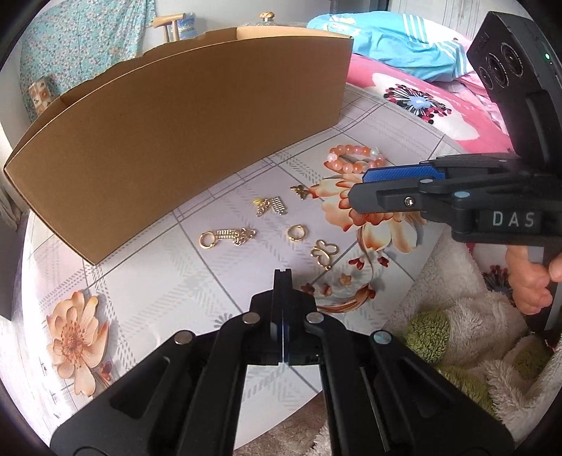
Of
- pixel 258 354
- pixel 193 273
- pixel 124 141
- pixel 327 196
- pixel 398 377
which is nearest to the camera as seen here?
pixel 398 377

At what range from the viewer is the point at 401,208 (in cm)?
10.0

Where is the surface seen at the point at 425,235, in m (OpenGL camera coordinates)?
(0.118, -0.010, -0.151)

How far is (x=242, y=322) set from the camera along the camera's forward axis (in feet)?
0.241

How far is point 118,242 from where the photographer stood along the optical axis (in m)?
0.131

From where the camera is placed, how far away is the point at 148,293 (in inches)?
4.65

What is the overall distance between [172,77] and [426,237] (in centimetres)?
21.1

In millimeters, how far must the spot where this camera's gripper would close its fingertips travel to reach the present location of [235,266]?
31

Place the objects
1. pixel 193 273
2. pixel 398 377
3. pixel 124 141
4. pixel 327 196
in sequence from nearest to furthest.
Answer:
1. pixel 398 377
2. pixel 124 141
3. pixel 193 273
4. pixel 327 196

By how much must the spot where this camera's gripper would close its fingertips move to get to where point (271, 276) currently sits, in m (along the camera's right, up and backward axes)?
(-0.007, 0.001, -0.001)

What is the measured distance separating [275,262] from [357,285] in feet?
0.181

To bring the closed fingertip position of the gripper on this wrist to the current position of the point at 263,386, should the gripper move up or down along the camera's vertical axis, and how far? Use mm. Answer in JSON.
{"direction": "down", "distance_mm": 54}

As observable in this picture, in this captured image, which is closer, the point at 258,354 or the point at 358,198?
the point at 258,354

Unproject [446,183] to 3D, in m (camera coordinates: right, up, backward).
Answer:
(0.073, 0.018, -0.074)

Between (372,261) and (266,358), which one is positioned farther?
(372,261)

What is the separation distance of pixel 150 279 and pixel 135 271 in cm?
1.6

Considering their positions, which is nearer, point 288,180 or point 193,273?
point 193,273

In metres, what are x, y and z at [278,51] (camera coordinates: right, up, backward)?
(-0.003, 0.120, -0.115)

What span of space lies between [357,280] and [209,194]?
0.130 metres

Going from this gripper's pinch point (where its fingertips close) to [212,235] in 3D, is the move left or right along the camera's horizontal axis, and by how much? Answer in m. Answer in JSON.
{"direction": "left", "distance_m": 0.049}

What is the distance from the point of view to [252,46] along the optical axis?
102 mm

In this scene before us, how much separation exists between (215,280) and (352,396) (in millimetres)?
106

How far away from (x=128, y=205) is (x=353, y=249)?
0.526 ft

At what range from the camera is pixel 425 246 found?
0.475 ft

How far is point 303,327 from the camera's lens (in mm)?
75

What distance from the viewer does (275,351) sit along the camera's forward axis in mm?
66

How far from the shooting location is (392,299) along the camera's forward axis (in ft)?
0.401
